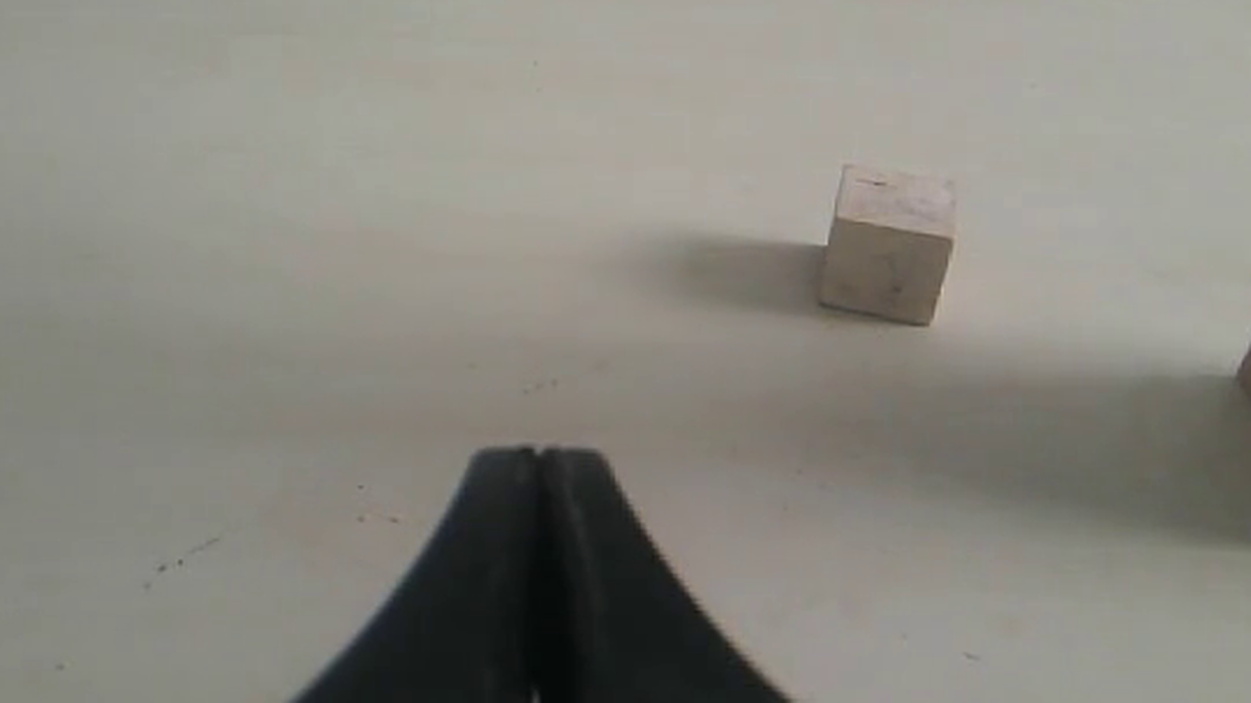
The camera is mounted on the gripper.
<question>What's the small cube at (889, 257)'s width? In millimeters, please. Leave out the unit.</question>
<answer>40</answer>
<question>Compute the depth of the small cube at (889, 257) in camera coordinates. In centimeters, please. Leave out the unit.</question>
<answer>39.8</answer>
